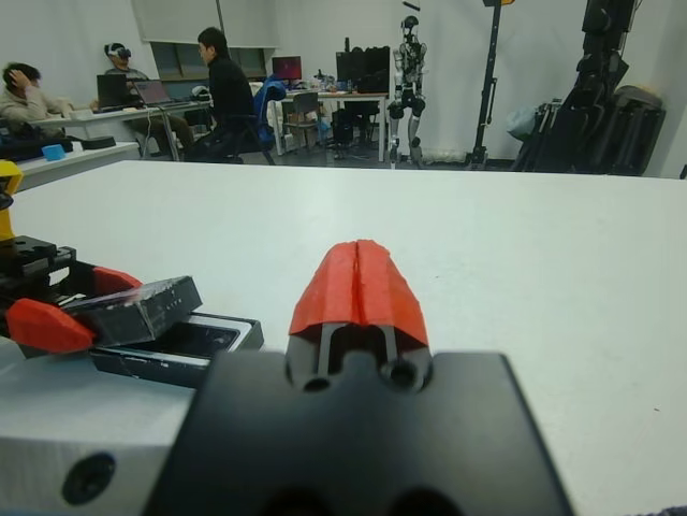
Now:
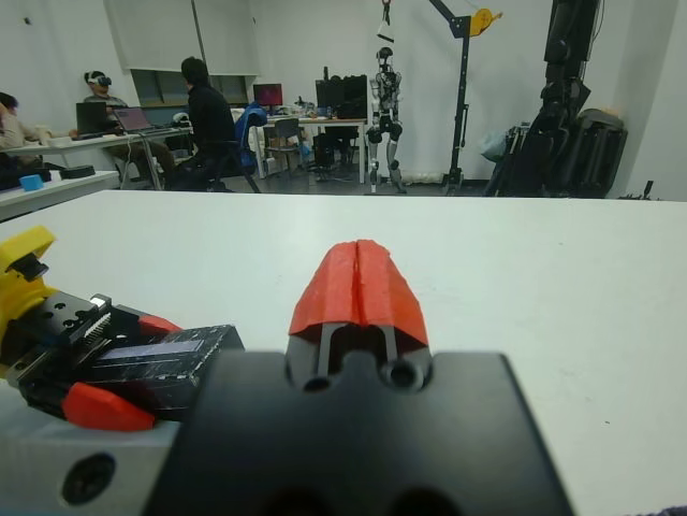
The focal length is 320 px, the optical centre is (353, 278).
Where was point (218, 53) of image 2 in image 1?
[237, 24]
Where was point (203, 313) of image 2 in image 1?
[216, 285]
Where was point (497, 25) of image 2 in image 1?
out of view
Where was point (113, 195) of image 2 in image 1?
[130, 166]
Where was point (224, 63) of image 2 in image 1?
[243, 35]
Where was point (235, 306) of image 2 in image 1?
[249, 280]
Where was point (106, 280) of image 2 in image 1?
[121, 249]
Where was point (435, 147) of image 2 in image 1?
[459, 125]
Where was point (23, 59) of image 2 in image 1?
[43, 31]
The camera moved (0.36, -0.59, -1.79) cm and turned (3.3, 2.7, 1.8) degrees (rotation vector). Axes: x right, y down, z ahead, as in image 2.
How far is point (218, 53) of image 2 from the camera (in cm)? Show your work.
In image 1: (237, 24)
Lens distortion: small
Corrected for the turn = (237, 24) rotated by (-3.3, -2.7, -1.8) degrees = (217, 52)
Shift in x = 217 − 218 = -1 px, too small to triangulate
Depth ≈ 371.1 cm
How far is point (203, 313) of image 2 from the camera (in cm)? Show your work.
In image 1: (216, 285)
Lens distortion: small
Corrected for the turn = (216, 285) rotated by (-3.3, -2.7, -1.8) degrees = (198, 308)
Shift in x = 198 − 203 = -5 px, too small to triangulate
Depth ≈ 32.1 cm
